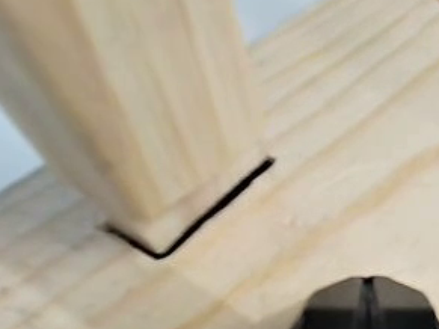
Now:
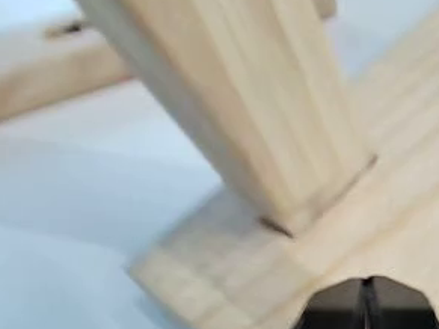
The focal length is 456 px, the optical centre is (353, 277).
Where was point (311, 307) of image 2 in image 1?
on the gripper
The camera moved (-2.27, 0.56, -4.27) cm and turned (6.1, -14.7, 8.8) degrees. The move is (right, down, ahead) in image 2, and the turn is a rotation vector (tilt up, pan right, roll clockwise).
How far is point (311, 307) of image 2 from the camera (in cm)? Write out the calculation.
Match in image 1: it moves with the camera, so can't triangulate
Depth ≈ 8.0 cm
